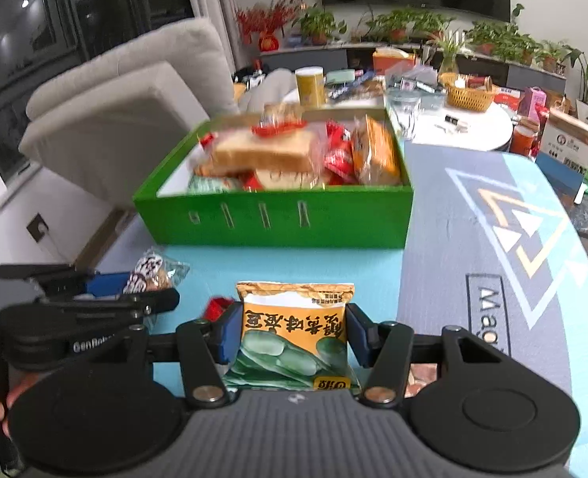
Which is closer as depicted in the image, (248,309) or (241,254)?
(248,309)

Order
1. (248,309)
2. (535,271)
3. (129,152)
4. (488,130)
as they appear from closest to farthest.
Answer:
(248,309) < (535,271) < (129,152) < (488,130)

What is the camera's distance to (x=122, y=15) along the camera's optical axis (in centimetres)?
113.5

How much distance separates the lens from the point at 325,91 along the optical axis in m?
0.85

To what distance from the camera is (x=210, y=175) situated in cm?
30.9

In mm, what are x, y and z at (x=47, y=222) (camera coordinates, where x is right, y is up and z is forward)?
(-971, 64, 853)

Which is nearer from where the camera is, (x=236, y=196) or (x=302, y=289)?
(x=302, y=289)

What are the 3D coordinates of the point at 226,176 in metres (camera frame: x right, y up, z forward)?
(-0.074, 0.068, 0.308)

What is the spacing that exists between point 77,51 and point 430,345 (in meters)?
1.61

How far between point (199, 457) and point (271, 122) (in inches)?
11.53

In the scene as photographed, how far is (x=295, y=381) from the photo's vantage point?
0.393ft

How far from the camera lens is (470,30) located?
1.57 m

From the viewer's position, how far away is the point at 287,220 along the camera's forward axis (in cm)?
26.0

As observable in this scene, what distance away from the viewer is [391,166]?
26.1cm

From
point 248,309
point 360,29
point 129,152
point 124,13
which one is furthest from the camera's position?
point 360,29

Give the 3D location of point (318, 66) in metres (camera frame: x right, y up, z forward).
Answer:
(0.185, 1.331, 1.977)

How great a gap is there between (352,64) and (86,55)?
182.4 cm

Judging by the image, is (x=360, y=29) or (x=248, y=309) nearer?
(x=248, y=309)

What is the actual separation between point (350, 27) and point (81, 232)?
2279 mm

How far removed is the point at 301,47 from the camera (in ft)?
6.33

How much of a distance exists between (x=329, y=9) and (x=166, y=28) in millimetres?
1983

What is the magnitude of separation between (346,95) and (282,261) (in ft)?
2.48

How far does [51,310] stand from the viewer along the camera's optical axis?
11.4 cm
